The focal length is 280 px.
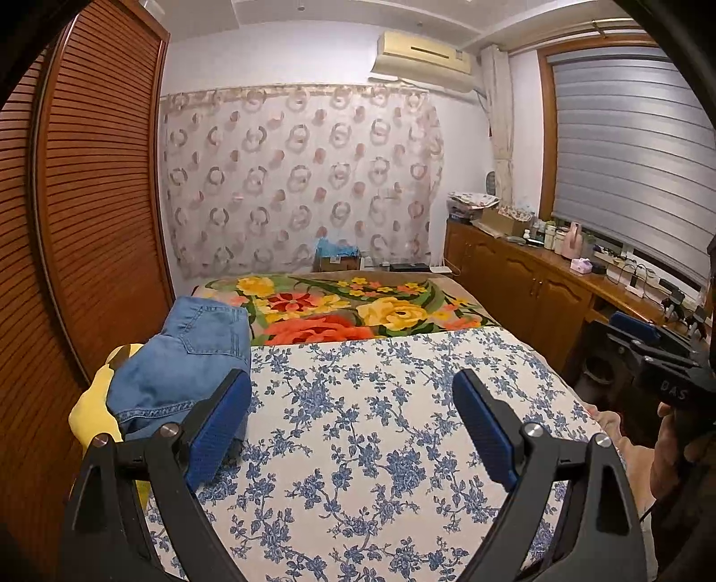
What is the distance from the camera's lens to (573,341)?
1.109m

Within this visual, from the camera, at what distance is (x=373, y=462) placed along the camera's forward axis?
0.295 m

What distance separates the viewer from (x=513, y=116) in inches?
62.61

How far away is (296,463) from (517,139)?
2477 mm

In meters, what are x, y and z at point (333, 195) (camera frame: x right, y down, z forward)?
(-0.135, -0.800, 2.012)

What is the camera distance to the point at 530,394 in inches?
15.61

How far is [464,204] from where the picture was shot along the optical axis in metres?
1.976

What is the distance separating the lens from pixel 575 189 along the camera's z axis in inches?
52.65

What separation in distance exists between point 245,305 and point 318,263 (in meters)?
0.993

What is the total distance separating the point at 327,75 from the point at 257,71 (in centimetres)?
53.4

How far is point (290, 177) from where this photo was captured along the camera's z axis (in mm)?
1881

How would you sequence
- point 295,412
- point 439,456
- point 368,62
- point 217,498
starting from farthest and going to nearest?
point 368,62, point 295,412, point 439,456, point 217,498

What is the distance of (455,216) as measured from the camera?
2.179m

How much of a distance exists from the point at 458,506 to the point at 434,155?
2.334 meters

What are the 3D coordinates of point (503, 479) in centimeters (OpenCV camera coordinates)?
(4.7, 5.5, 6.2)

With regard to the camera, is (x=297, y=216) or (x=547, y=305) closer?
(x=547, y=305)

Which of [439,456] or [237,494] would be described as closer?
[237,494]
